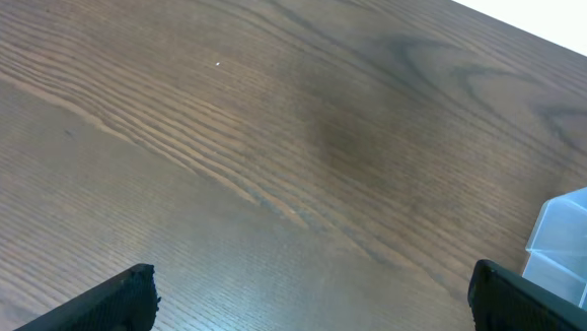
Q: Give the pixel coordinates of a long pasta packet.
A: I don't see any long pasta packet in this image.
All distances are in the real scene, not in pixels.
Q: What's the straight distance from pixel [157, 166] over to pixel [172, 41]? Reply in plain English.
A: roughly 15.7 centimeters
Q: Please estimate how far pixel [240, 170] lies from pixel [116, 118]. Reply in plain English.
A: Estimated: 15.5 centimeters.
